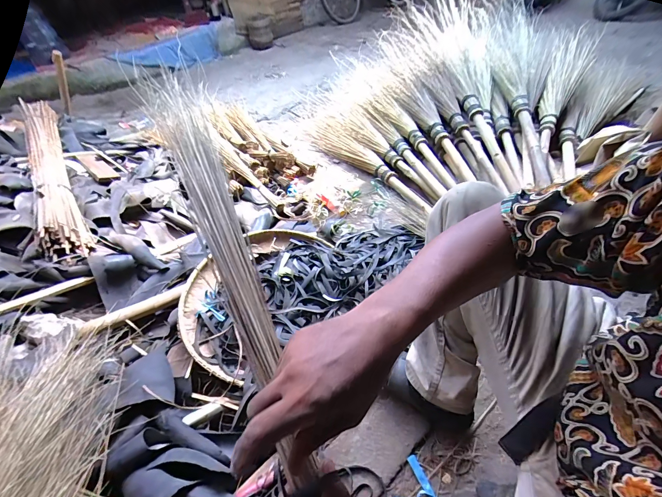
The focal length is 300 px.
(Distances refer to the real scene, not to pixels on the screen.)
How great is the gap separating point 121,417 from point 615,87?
243.1 centimetres

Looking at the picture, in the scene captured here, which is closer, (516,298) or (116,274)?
(516,298)

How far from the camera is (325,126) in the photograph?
5.271ft

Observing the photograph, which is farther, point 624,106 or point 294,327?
point 624,106

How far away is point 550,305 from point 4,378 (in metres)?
1.007

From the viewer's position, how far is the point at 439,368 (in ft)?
1.824

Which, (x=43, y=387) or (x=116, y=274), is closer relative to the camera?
(x=43, y=387)

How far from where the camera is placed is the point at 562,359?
0.386 m

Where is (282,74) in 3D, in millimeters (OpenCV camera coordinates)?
(-337, -1216, 2116)

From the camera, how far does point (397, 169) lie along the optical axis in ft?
4.387

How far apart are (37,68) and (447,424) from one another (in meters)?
2.860

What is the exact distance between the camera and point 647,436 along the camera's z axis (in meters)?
0.229

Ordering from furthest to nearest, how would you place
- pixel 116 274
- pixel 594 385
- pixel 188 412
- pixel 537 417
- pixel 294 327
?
1. pixel 116 274
2. pixel 294 327
3. pixel 188 412
4. pixel 537 417
5. pixel 594 385

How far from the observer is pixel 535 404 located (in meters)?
0.388

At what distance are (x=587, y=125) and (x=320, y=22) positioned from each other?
1981mm

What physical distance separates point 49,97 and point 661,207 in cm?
292.7

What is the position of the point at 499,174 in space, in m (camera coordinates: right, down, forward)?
(0.628, -0.276, 1.117)

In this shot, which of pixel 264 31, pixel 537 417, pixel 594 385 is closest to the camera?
pixel 594 385

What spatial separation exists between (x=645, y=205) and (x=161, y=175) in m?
1.529

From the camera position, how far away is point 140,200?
1.148m

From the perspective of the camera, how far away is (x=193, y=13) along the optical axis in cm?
221.5

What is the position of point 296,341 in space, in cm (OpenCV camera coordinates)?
(-3.1, 8.4, 27.5)

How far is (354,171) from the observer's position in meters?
1.462
